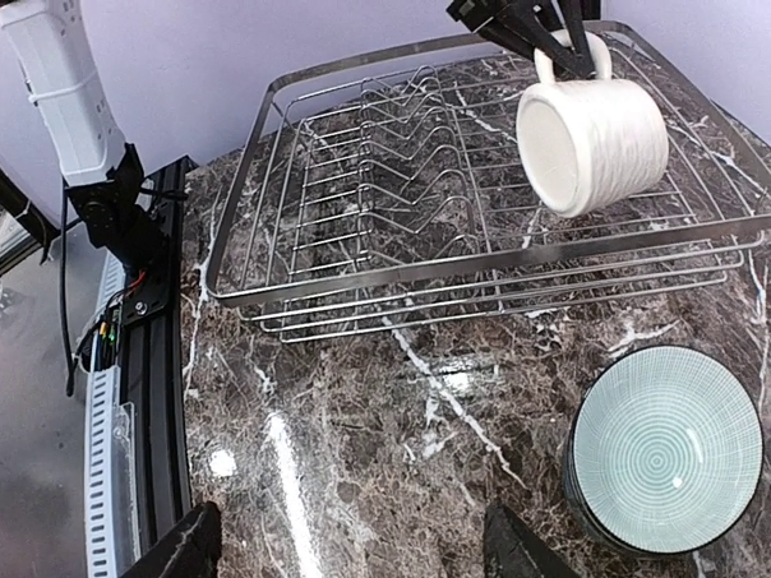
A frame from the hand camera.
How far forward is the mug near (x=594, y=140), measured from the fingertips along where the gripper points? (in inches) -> 7.8 inches
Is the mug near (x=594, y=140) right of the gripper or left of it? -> right
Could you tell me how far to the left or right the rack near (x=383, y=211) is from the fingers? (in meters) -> right by 0.031 meters
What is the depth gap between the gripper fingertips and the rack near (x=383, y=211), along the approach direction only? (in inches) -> 14.4 inches
